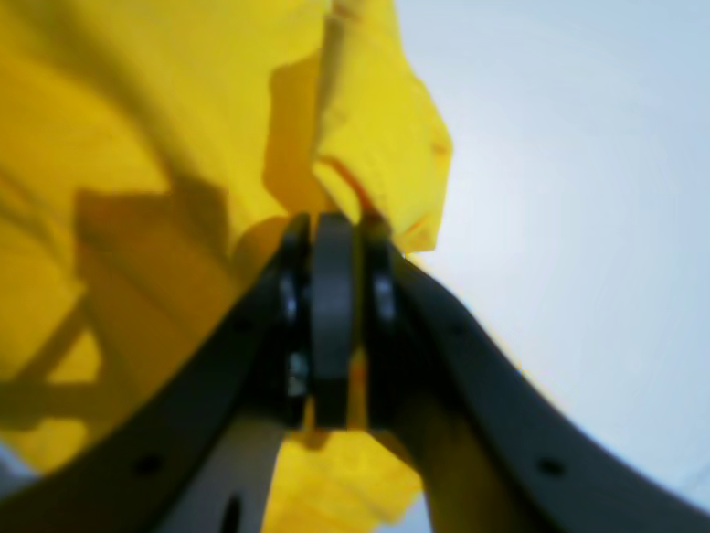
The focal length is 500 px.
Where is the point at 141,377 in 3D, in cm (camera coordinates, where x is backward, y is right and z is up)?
(-19.3, -8.4, -4.4)

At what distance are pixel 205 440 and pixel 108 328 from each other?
6.01 inches

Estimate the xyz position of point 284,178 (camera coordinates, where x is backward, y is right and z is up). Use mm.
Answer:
(-195, -27, 34)

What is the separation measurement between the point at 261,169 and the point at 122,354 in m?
0.090

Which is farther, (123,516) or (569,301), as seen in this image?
(569,301)

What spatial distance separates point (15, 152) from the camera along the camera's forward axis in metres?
0.180

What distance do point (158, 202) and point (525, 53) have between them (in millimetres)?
156

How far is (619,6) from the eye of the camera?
21.0 centimetres

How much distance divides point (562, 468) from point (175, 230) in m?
0.167

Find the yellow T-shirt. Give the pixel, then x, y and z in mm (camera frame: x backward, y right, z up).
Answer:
[37,142], at (-181, -115, 45)

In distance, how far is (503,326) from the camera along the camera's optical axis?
214mm

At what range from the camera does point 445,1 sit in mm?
201

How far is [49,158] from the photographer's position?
0.182 meters

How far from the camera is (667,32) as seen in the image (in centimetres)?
21.3

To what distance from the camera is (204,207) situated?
0.625ft

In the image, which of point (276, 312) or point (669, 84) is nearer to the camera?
point (276, 312)

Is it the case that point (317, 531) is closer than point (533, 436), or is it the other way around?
point (533, 436)

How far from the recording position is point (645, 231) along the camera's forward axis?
219 millimetres
